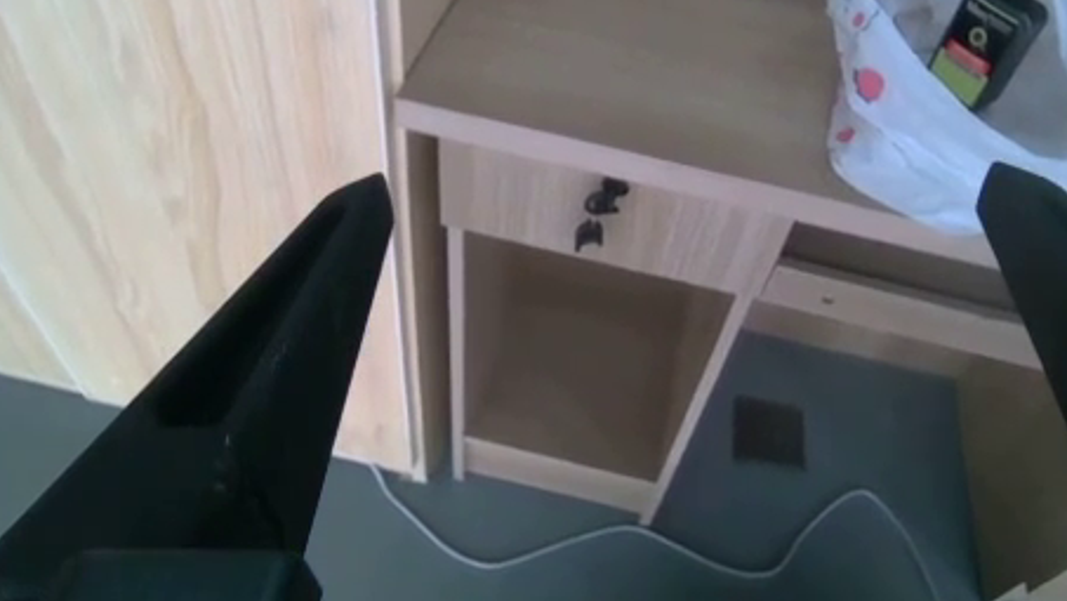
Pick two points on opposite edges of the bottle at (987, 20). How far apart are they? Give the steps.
Physical size: about 5.7 cm
Endpoints: (961, 4), (1029, 46)
Size in pixels = sqrt((1029 - 961)^2 + (46 - 4)^2) = 80 px
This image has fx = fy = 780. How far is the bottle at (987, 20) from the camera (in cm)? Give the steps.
Depth = focal length * physical size / size in pixels = 780 * 5.7 / 80 = 55.6 cm
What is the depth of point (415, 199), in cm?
60.0
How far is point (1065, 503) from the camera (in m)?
0.855
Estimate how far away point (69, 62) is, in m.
0.534
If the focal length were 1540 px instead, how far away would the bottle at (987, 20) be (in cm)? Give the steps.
Depth = focal length * physical size / size in pixels = 1540 * 5.7 / 80 = 109.7 cm
